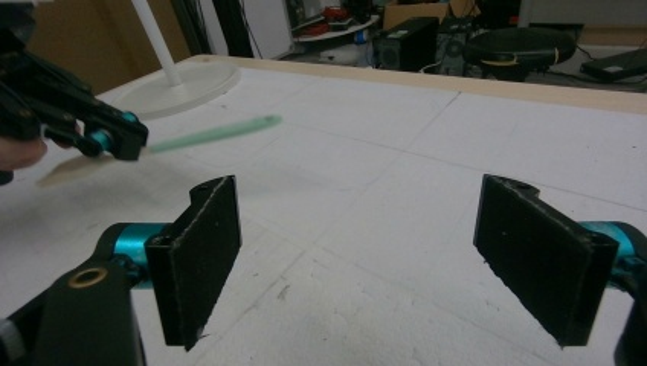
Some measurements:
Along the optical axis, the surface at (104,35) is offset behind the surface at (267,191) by 125 cm.
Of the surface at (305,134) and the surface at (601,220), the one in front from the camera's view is the surface at (601,220).
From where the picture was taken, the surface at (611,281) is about 7 cm away.
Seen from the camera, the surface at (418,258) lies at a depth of 20 cm.
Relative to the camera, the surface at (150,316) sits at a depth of 20 cm.
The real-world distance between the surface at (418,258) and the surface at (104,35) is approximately 186 cm.
